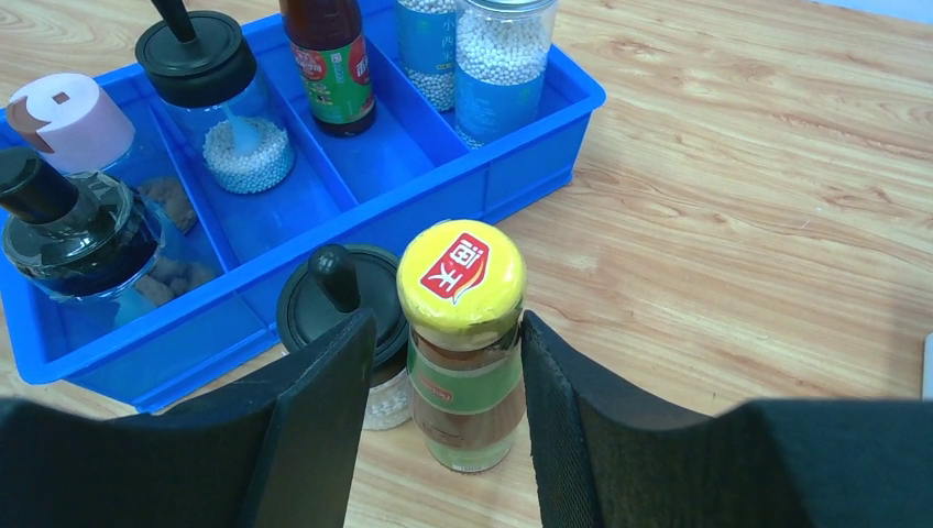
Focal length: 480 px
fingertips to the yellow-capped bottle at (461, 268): 3.5 centimetres
